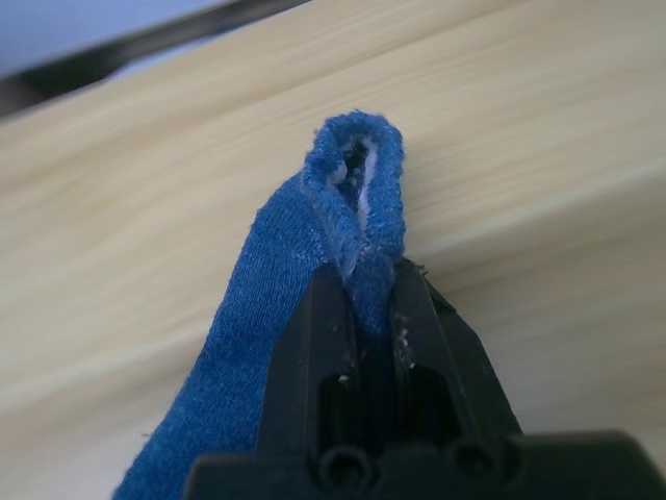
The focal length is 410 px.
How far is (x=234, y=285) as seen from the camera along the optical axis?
4.36 inches

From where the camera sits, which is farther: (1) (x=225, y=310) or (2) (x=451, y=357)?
(1) (x=225, y=310)

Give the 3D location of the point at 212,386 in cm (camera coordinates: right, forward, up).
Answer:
(-3.0, 9.8, -3.4)

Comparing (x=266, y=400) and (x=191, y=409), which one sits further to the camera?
(x=191, y=409)

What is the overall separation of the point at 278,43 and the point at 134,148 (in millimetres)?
76

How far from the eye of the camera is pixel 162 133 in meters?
0.17

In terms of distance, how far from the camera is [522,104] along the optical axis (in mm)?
139

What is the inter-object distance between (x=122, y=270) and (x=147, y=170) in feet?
0.14

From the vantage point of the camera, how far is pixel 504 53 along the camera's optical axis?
14.9 centimetres

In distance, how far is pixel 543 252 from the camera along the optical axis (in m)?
0.12

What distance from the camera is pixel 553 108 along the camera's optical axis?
13.6cm

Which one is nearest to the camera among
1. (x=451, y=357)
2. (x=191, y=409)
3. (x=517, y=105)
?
(x=451, y=357)

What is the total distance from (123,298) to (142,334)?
0.02 m

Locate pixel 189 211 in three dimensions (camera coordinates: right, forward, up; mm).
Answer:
(-54, 151, 12)

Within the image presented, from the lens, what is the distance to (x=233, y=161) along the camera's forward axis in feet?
0.52

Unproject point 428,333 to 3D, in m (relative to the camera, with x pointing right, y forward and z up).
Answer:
(0.015, 0.068, -0.015)

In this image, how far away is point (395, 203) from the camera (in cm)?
9.9

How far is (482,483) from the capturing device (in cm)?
4.9

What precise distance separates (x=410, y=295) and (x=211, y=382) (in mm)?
55

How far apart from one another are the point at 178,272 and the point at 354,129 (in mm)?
79

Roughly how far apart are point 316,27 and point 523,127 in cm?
9.8

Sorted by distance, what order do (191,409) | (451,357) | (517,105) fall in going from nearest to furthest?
(451,357) → (191,409) → (517,105)

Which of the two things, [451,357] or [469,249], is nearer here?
[451,357]
